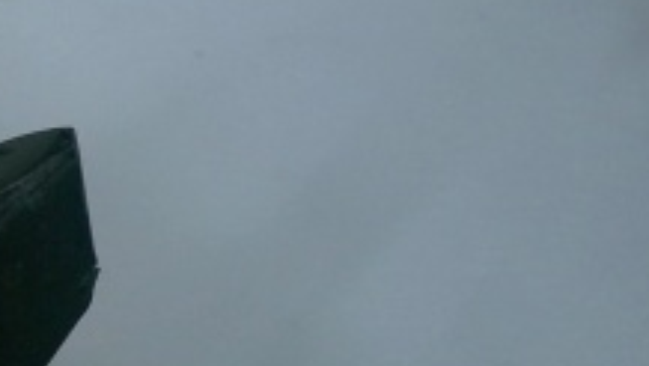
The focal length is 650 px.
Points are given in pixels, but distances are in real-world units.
The direct distance between point <111, 257> and point <328, 162> works out to ten centimetres.
Point <111, 257> lies at roughly twenty-seven centimetres from the camera.
Looking through the camera, point <629, 156> is about twenty-nine centimetres away.
The real-world distance between point <513, 34> and point <129, 93> is approximately twenty centimetres.
